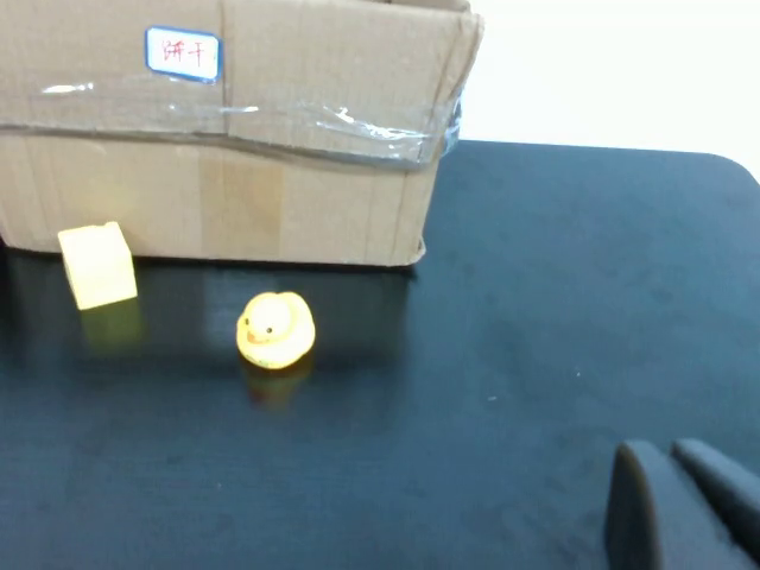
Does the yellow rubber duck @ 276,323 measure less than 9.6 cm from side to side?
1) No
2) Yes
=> 2) Yes
